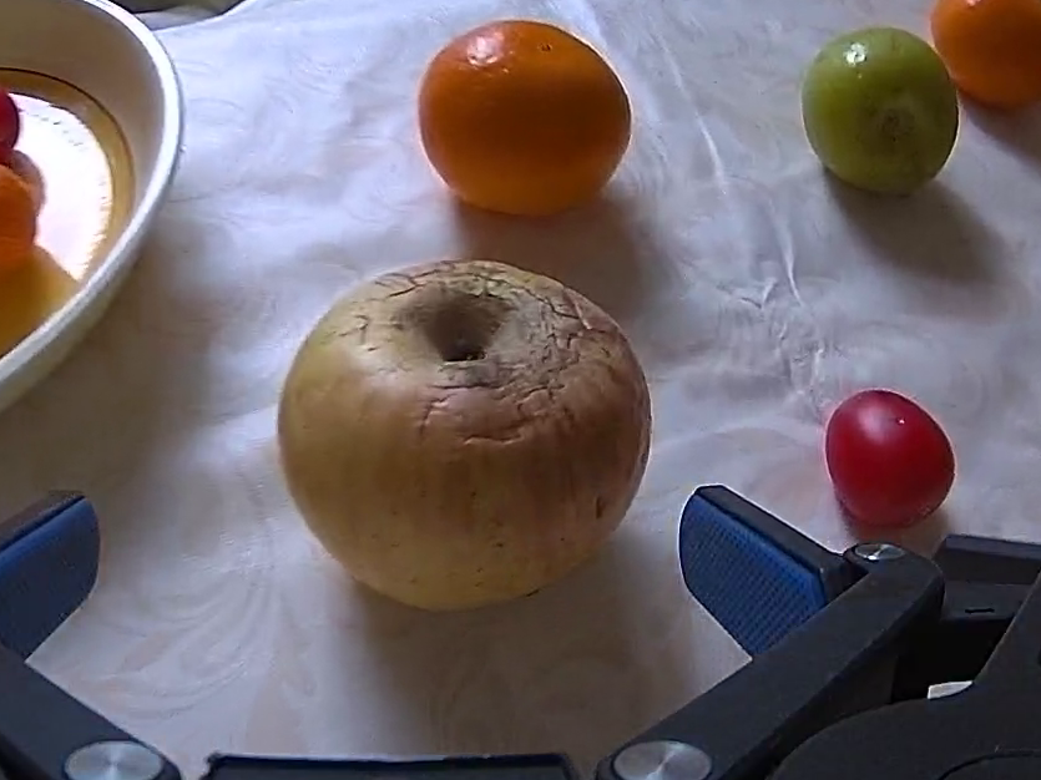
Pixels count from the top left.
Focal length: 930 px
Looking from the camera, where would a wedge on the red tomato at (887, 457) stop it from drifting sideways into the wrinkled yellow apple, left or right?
left

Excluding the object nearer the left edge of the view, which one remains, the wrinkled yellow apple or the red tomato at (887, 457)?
the red tomato

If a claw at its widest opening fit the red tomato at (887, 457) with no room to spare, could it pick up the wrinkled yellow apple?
no

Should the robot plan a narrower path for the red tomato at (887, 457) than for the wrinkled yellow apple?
yes

